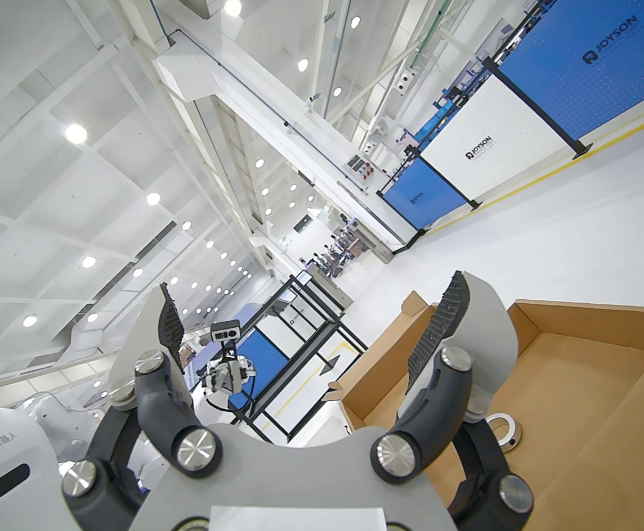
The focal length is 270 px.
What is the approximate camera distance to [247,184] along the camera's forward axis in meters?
5.560

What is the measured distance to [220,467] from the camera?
0.056m

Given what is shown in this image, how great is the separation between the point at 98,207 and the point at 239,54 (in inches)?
109.23

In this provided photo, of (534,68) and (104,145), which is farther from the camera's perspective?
(104,145)

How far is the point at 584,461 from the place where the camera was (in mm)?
199

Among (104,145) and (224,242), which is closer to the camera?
(104,145)

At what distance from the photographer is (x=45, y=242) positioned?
3.252 metres

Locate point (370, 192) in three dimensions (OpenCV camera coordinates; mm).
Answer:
(644, -943, 3625)

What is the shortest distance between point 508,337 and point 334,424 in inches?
20.75

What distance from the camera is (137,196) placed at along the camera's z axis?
13.186ft

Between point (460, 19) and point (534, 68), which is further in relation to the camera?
point (460, 19)

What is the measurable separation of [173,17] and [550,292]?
4018 mm

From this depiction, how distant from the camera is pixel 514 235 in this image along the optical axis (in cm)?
233.9

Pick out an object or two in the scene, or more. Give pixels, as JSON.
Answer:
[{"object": "ring", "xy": [504, 423]}]

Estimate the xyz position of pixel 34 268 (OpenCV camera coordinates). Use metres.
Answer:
(-3.929, 0.041, 3.405)

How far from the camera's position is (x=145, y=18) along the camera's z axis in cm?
218.7

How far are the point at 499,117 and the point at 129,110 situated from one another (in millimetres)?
4134

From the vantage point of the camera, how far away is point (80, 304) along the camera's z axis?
4480mm
